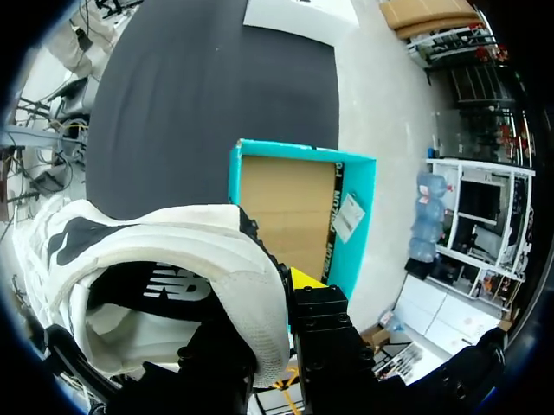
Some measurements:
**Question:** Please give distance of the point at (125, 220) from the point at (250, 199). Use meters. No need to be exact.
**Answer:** 0.33 meters

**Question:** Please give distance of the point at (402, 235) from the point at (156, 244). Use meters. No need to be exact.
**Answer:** 2.48 meters

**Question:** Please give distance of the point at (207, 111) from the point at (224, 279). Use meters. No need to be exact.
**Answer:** 0.41 meters

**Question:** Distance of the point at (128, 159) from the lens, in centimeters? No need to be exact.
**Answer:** 32 centimeters

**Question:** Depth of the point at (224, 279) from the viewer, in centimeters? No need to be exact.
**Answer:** 6 centimeters

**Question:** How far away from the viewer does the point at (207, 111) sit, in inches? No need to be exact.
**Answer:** 14 inches

